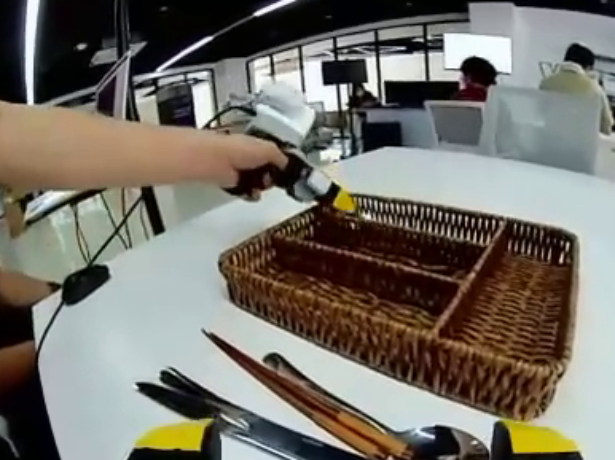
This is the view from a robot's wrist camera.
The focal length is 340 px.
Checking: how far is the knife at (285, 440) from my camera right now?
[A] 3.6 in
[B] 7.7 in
[B] 7.7 in
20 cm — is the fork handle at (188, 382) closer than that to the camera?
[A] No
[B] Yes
[A] No
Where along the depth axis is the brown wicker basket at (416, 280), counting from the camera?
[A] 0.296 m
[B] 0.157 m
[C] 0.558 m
[A] 0.296 m
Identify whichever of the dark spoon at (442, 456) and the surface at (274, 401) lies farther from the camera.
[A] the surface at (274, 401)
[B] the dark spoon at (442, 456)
[A] the surface at (274, 401)
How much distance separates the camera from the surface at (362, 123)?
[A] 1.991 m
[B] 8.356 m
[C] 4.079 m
[C] 4.079 m
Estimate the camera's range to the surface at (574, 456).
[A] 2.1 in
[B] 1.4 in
[A] 2.1 in
